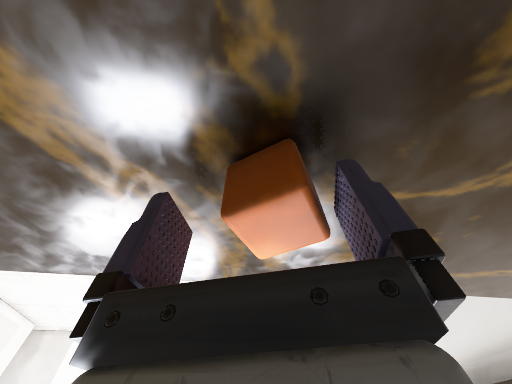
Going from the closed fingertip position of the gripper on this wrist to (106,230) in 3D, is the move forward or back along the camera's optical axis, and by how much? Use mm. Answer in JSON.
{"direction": "forward", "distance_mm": 60}

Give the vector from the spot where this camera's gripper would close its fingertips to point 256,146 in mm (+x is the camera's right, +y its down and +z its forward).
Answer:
(1, -35, 10)

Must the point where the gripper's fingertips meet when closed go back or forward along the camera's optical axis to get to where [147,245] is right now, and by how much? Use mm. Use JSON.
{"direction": "back", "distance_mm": 33}

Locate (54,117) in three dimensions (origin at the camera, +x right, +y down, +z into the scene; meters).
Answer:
(-0.118, -0.044, 0.126)

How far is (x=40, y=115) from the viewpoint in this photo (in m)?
0.125

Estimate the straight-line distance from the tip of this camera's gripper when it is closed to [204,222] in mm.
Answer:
74

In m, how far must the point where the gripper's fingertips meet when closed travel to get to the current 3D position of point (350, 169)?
0.056

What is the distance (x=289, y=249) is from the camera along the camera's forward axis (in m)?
0.130

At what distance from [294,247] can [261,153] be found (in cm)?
6.1

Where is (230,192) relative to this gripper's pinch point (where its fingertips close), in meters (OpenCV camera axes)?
(-0.014, -0.005, -0.010)

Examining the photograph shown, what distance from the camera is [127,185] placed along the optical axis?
159 mm

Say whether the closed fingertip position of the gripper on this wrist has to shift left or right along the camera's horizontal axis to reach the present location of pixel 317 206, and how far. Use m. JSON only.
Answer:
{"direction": "right", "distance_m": 0.032}

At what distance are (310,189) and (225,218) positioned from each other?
4.6 centimetres

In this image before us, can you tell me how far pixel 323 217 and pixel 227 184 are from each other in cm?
5.8

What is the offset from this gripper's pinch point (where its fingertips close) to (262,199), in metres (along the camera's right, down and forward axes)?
(0.004, -0.002, -0.025)

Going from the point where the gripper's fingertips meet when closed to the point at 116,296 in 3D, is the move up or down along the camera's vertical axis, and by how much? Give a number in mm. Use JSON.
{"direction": "down", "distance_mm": 28}

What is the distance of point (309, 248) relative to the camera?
214 millimetres

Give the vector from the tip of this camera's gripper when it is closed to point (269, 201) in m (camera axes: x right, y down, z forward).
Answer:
(0.007, -0.001, -0.026)

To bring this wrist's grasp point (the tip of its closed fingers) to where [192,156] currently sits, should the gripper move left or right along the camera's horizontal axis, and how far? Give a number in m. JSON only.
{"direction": "left", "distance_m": 0.042}

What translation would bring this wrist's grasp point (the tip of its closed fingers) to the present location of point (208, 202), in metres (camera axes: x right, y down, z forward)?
(-0.038, 0.003, 0.041)
